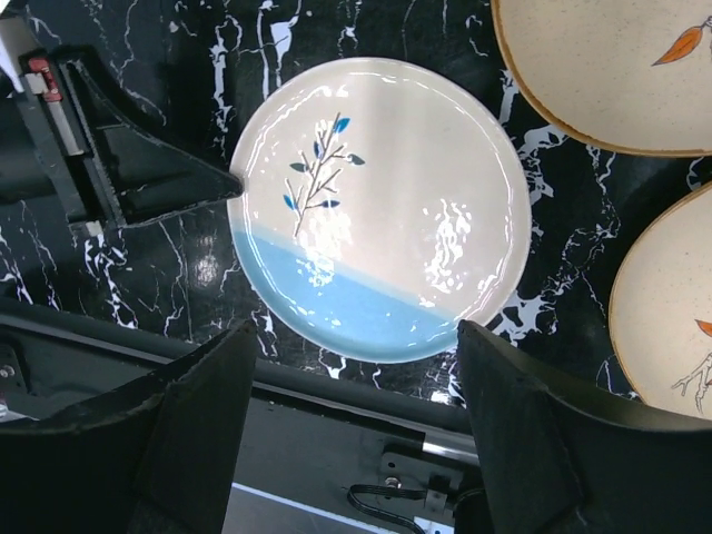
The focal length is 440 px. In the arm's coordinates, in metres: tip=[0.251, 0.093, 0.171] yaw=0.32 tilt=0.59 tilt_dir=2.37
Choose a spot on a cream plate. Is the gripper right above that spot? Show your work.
Cream plate: pixel (661, 299)
Going straight down, the gripper lands at: (426, 222)
Gap right in the picture ≈ 0.143 m
Gap up in the picture ≈ -0.037 m
Picture right, in the arm's axes = (cos(yaw), sin(yaw)) = (cos(0.32), sin(0.32)) = (0.949, 0.315)
Picture up, in the arm's axes = (-sin(yaw), cos(yaw)) = (-0.315, 0.949)
Move = gap right × picture right + gap up × picture up = 0.143 × (0.949, 0.315) + (-0.037) × (-0.315, 0.949) = (0.147, 0.010) m
Target = tip + move = (0.251, 0.093) + (0.147, 0.010) = (0.398, 0.103) m
Distance to move = √(0.147² + 0.010²) = 0.147 m
Lined up (within 0.02 m)? 0.147 ≥ 0.02, so no
